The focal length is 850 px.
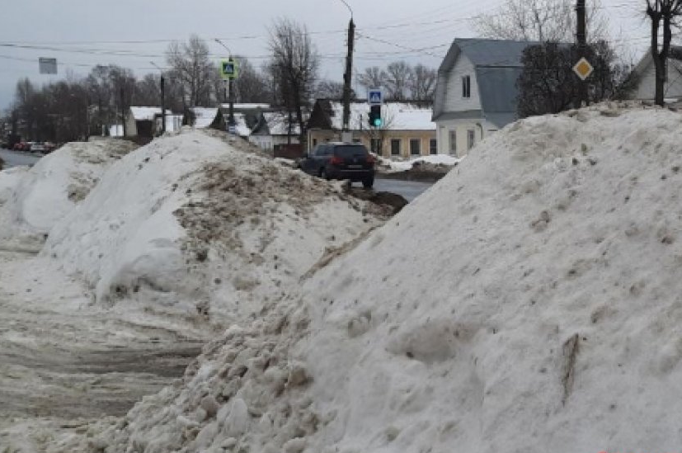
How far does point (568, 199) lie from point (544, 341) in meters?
1.22

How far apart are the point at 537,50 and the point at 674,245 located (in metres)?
27.3

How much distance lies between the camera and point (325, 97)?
65280mm

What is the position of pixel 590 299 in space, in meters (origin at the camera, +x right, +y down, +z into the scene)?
(1.02, 0.30, 3.42)

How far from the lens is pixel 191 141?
13574 millimetres

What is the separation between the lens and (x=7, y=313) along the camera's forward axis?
29.4ft

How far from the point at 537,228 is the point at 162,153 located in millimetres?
10004

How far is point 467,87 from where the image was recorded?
4603cm

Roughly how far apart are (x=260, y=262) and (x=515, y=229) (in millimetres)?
5367

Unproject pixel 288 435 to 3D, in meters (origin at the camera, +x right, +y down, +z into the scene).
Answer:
(-0.25, 0.98, 3.98)

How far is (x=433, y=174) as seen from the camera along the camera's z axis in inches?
1372

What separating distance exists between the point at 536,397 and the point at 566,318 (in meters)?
0.42

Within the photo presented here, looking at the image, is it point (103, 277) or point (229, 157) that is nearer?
point (103, 277)

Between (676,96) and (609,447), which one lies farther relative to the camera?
(676,96)

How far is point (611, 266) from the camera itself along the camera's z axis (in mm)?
3567

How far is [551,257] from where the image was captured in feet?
12.7

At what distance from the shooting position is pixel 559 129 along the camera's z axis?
548 cm

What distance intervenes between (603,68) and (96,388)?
24898 millimetres

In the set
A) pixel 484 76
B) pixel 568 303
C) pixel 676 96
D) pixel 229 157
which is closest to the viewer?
pixel 568 303

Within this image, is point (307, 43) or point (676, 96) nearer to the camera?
point (676, 96)

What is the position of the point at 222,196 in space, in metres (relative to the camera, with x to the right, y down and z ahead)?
(-1.46, -0.37, 10.48)

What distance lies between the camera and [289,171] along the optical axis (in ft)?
39.4

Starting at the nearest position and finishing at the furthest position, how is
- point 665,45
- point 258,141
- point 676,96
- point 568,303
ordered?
point 568,303
point 665,45
point 676,96
point 258,141
